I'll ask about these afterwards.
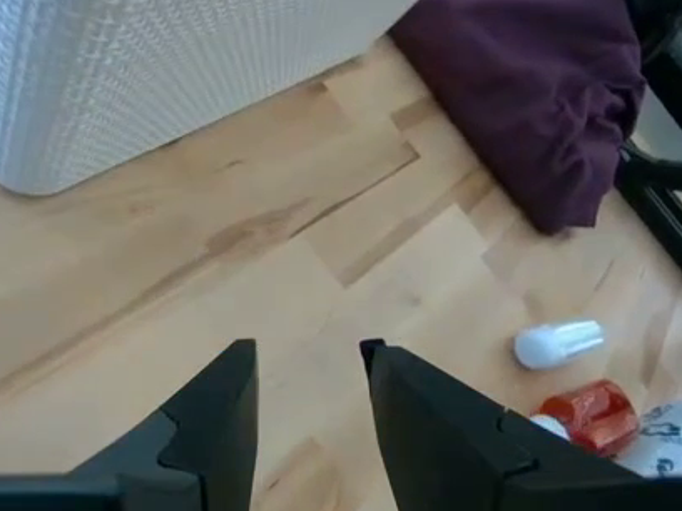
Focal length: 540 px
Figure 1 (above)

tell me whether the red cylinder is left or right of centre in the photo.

right

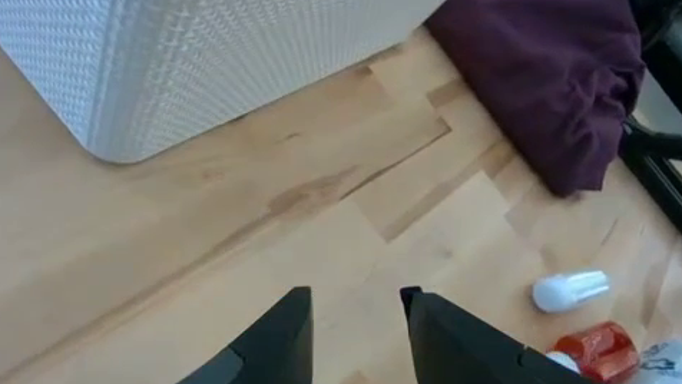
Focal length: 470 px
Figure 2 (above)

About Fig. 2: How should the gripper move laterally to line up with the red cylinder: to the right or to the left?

right

